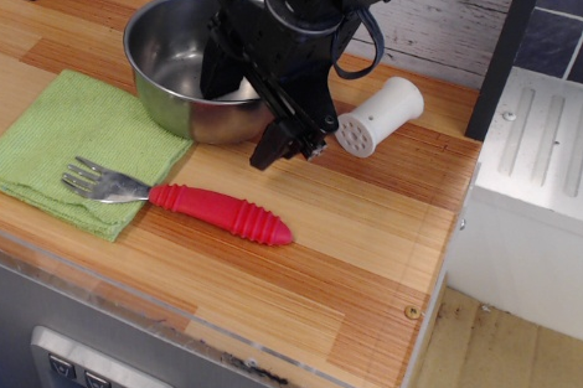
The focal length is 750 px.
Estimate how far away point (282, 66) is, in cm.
38.0
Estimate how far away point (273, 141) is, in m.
0.40
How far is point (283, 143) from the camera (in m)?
0.40
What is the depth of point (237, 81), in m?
0.46
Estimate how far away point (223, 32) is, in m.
0.42
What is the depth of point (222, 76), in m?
0.44
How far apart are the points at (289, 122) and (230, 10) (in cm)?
7.0
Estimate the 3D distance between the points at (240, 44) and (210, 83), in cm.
3.2
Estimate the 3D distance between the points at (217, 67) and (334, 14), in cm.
9.0
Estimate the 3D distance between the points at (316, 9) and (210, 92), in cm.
12.0
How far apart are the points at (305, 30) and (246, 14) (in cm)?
6.7
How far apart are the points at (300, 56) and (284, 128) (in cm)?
4.0
